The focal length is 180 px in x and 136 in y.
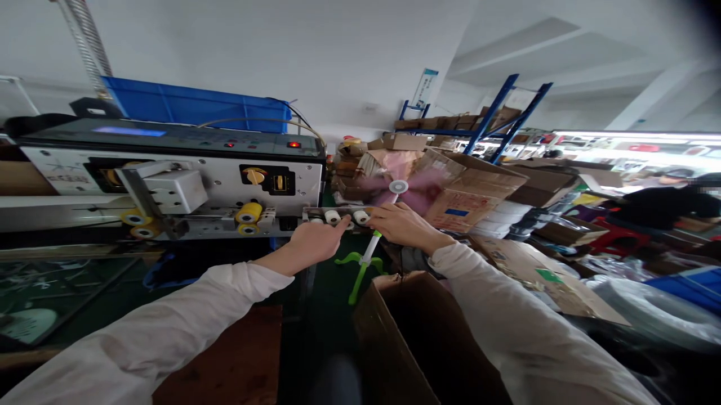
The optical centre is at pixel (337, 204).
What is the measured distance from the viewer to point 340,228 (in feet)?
1.09

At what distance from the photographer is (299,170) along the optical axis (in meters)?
0.35

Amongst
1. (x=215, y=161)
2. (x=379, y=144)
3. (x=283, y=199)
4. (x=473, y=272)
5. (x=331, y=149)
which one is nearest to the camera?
(x=473, y=272)

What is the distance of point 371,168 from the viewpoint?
2.15 m

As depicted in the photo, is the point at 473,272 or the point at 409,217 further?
the point at 409,217

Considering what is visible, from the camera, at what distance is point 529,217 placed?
1.34 m

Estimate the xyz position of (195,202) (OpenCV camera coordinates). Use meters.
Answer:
(-0.234, -0.005, 0.291)

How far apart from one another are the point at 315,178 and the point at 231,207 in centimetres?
19.2

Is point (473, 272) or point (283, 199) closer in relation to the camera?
point (473, 272)

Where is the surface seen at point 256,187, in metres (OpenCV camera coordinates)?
(-0.160, -0.044, 0.351)

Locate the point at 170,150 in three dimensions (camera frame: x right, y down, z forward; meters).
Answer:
(-0.288, -0.125, 0.306)

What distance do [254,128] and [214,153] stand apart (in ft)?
0.66

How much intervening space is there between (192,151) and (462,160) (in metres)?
1.48

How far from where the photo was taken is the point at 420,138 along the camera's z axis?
2.05m

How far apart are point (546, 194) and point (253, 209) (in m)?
1.44

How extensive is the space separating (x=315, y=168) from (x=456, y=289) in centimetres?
35.6

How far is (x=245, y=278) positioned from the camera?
0.739 feet

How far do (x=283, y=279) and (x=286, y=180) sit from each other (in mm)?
229

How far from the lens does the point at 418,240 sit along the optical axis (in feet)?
0.97

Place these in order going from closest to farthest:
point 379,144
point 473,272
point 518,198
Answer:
point 473,272 → point 518,198 → point 379,144

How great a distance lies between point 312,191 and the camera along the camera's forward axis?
0.38 metres

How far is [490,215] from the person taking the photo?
3.673 feet

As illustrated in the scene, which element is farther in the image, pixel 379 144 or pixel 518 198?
pixel 379 144
